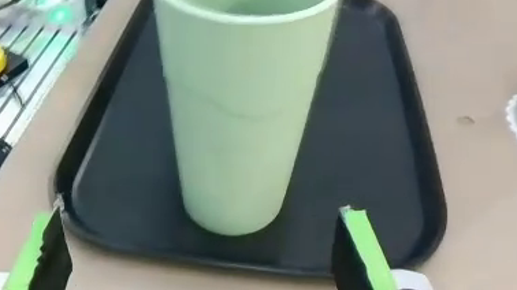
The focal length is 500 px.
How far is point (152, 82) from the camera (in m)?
0.42
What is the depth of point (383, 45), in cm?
45.5
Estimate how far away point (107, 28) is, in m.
0.49
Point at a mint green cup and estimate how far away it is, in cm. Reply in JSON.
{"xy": [256, 45], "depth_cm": 19.8}
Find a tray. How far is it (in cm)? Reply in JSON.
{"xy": [365, 155], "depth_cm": 34.5}
